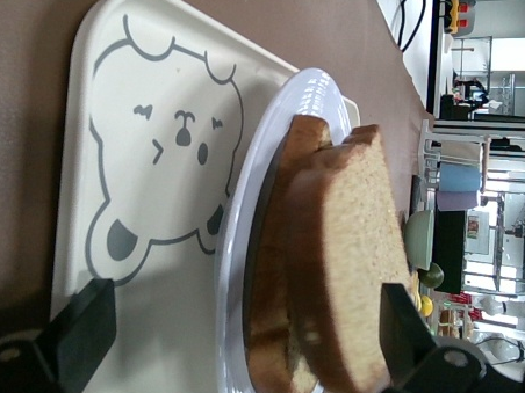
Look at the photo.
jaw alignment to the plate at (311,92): Right 1.2in and up 3.1in
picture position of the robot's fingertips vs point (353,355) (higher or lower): Higher
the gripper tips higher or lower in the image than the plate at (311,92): Lower
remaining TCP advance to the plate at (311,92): 4.1in
